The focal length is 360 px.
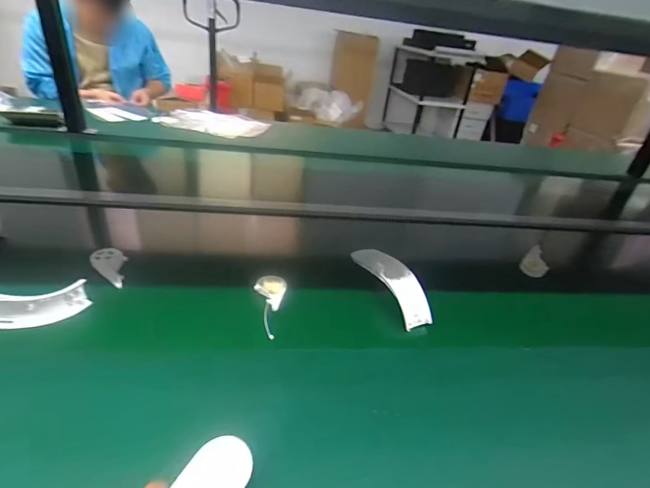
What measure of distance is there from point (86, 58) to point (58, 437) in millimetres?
1463

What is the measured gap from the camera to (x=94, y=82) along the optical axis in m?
1.454

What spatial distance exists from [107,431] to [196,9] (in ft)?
8.742

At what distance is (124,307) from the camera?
56.7 cm

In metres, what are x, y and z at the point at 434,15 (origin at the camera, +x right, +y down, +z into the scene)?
(0.365, -0.758, 1.205)

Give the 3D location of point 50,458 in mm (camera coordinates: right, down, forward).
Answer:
(-340, 265, 449)

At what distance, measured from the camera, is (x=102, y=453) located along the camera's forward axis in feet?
1.596

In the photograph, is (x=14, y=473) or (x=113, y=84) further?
(x=113, y=84)

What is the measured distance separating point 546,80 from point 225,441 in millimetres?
2750

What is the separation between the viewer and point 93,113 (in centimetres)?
124.1

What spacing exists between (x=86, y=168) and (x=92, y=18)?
23.59 inches

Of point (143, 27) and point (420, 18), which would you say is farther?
point (143, 27)

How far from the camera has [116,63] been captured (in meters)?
1.428

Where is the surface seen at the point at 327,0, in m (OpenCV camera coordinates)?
(0.010, -0.806, 1.201)

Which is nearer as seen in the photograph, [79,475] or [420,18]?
[79,475]

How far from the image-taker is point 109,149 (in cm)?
158.7

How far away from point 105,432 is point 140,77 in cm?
148.9

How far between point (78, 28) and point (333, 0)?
953mm

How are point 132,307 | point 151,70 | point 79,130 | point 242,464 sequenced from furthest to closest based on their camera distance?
point 151,70 > point 79,130 > point 132,307 > point 242,464

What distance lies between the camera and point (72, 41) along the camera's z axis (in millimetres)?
1325

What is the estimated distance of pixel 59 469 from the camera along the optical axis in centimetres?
45.1

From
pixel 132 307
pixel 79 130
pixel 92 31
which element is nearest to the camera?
pixel 132 307

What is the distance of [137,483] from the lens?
494 mm
